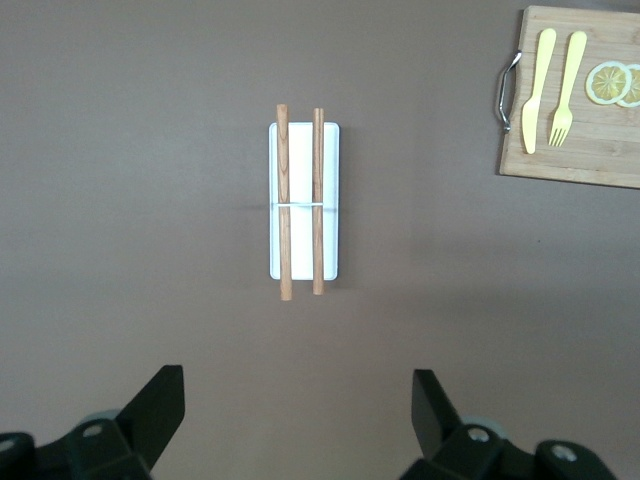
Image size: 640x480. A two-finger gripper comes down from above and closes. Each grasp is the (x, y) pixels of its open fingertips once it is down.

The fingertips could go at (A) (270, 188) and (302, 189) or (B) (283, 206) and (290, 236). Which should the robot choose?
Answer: A

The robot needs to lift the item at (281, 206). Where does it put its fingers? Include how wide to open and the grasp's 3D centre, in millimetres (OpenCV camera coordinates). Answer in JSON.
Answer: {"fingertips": [[272, 205], [303, 205]], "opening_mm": 40, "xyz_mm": [-45, -51, 502]}

